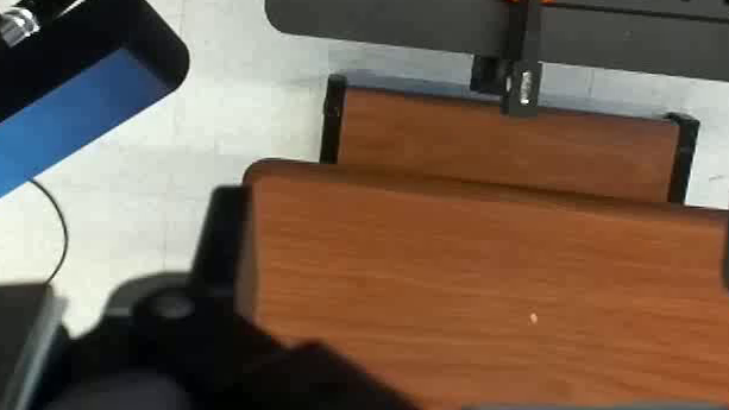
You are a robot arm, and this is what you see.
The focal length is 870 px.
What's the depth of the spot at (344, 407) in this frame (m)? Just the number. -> 0.089
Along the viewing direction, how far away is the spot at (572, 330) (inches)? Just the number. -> 22.4
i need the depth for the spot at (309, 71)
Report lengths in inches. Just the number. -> 50.4
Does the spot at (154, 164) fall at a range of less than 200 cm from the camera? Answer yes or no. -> yes
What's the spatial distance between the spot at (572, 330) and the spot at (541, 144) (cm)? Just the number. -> 57.1
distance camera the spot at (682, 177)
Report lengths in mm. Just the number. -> 1154
